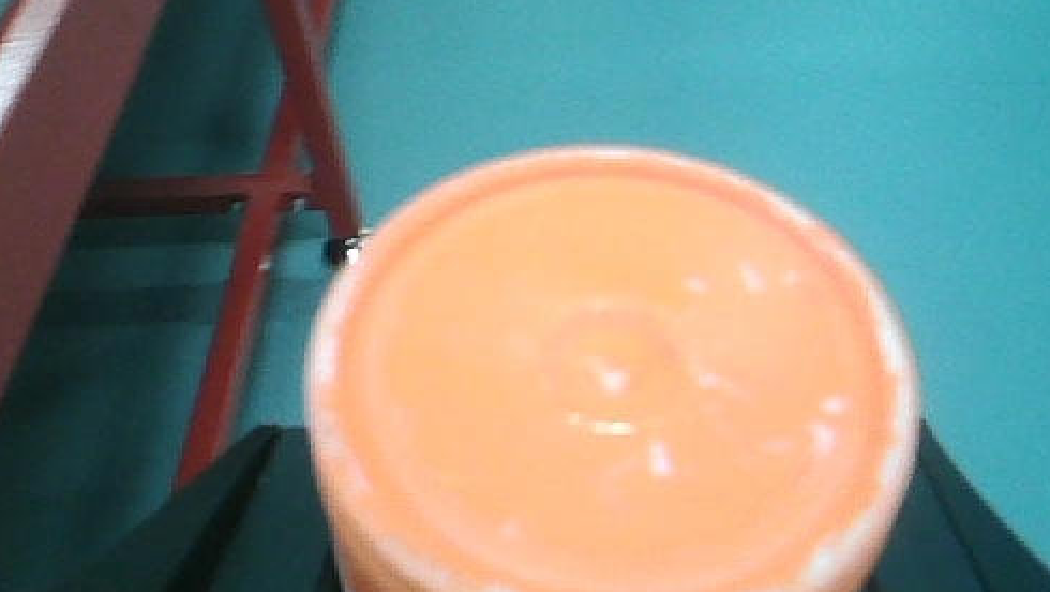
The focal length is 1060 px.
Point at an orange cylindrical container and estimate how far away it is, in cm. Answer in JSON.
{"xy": [613, 389], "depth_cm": 9.4}
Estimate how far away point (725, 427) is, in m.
0.09
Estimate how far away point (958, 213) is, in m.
1.57
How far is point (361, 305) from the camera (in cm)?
9.8
